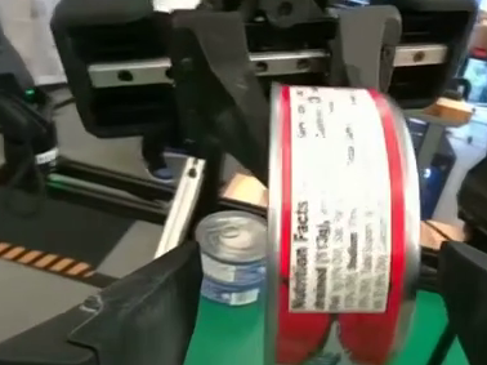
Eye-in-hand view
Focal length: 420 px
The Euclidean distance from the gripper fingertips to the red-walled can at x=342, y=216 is 1.6 cm.
